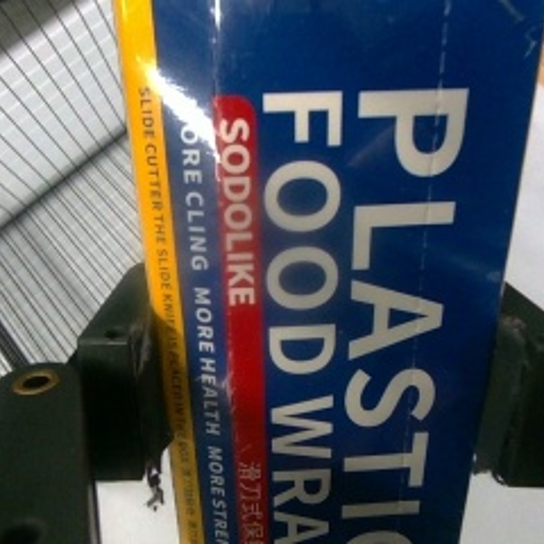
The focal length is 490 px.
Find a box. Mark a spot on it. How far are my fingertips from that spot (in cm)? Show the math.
Where the fingertips would meet: at (296, 300), depth ≈ 11.2 cm
Box: at (329, 114), depth ≈ 5.8 cm
Ahead = object depth - fingertip depth = 5.8 - 11.2 = -5.4 cm
Right of the fingertips ≈ 0.0 cm
Down from the fingertips ≈ -2.5 cm
Distance = sqrt(ahead^2 + right^2 + down^2) = sqrt((-5.4)^2 + 0.0^2 + (-2.5)^2) = 6.0 cm
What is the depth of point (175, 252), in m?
0.07
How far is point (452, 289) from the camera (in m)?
0.07
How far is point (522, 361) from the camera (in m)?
0.07
